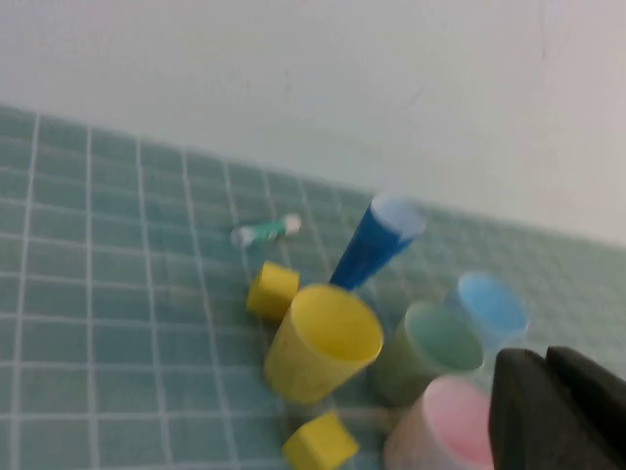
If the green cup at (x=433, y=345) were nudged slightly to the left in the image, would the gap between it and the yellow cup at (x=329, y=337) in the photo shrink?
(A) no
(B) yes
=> B
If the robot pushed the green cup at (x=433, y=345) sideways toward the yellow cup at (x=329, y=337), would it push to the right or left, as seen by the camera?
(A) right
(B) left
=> B
